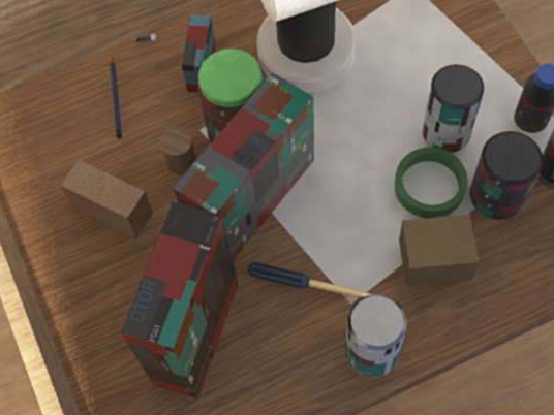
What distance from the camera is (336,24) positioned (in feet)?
4.367

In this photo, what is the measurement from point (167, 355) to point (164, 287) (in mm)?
73

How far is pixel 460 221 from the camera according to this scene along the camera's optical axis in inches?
45.95

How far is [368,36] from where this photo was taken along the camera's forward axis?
4.469 ft

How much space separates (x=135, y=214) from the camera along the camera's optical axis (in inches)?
47.37

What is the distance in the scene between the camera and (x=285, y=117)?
1.123 m

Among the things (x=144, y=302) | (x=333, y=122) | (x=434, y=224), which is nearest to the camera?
(x=144, y=302)

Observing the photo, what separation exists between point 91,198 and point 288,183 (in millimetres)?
254

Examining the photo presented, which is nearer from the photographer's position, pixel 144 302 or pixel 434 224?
pixel 144 302

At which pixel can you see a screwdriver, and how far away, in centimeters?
(297, 280), 118.9 centimeters

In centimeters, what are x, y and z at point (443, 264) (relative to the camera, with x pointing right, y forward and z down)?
(20.2, 114.4, 6.9)

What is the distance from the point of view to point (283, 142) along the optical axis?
1134 millimetres

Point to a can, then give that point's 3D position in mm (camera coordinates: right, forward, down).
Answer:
(374, 334), at (108, 1048, 141)

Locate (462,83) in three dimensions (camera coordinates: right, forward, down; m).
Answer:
(0.231, 1.180, -0.155)

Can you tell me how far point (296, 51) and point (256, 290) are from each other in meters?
0.332

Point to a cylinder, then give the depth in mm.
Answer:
(178, 150), 1233 mm

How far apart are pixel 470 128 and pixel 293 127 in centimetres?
25.4

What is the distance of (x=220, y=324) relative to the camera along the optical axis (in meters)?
1.164

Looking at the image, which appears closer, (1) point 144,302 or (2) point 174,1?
(1) point 144,302

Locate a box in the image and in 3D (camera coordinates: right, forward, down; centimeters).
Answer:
[183, 300], at (-9.6, 97.6, 9.6)

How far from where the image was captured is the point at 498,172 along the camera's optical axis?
1.139 metres
